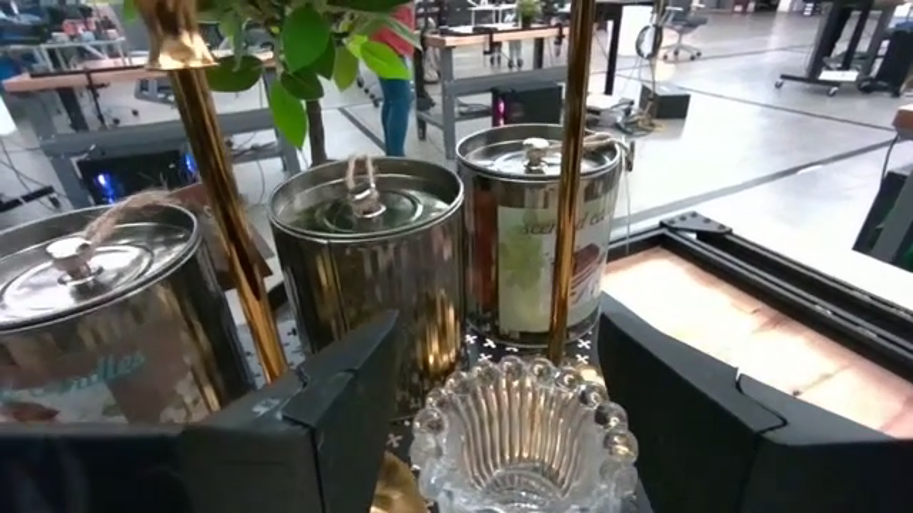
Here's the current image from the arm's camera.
### A tray lid slides in from the camera's right side. Which is hidden last: the brass stem @ (189,79) or the brass stick @ (581,47)?
The brass stem.

### If a laser dot intended for the brass stick @ (581,47) fell on the brass stem @ (189,79), would the dot be off to the right or left of where it should be?
Left.

